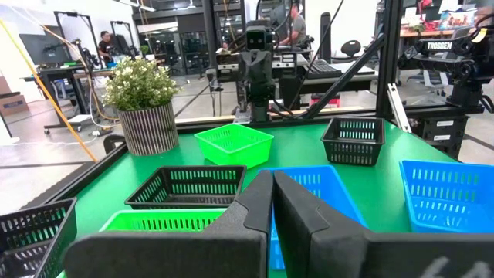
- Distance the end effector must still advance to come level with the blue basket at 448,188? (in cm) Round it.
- 21 centimetres.
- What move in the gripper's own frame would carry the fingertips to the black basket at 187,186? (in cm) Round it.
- Left 12 centimetres, down 17 centimetres, forward 28 centimetres.
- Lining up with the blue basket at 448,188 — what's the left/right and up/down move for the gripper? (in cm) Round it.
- Right 28 centimetres, down 13 centimetres.
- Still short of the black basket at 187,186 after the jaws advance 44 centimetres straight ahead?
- No.
